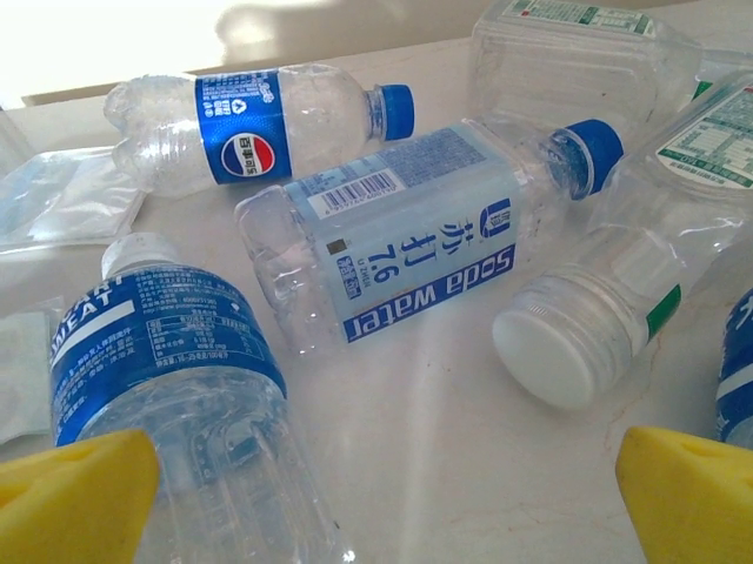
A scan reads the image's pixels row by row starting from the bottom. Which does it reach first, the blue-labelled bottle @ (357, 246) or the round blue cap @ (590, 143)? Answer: the blue-labelled bottle
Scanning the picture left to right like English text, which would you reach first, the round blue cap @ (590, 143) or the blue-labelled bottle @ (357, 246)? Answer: the blue-labelled bottle
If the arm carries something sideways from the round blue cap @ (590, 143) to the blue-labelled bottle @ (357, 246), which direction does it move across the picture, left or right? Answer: left
